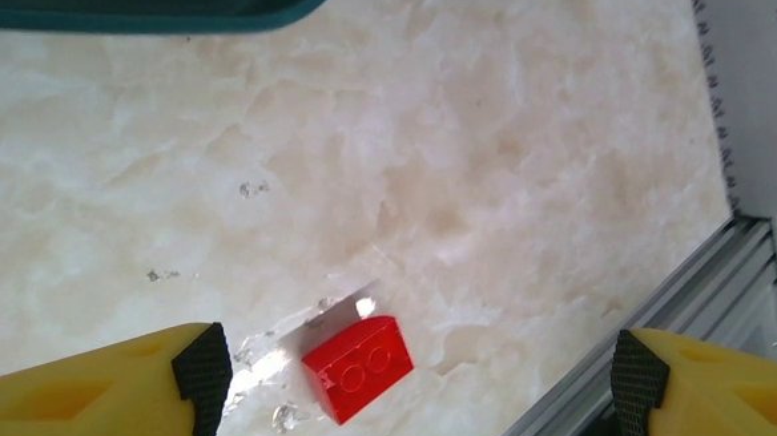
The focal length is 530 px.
Question: If both were the same real size, which would look smaller in the photo: the red brick at <357, 367> or the metal rail at <676, 297>?
Answer: The metal rail.

Question: Would a rule saying the gripper must be to the left of the metal rail at <676, 297>, in the camera's view, be satisfied?
Answer: Yes.

Question: After turning the image 90 degrees counterclockwise, is the metal rail at <676, 297> above or below the red brick at <357, 367>?
Answer: Above.

Question: Sorting objects by depth in ascending order, with depth measured from the camera, which comes first, the red brick at <357, 367> or the metal rail at <676, 297>?
Answer: The red brick.

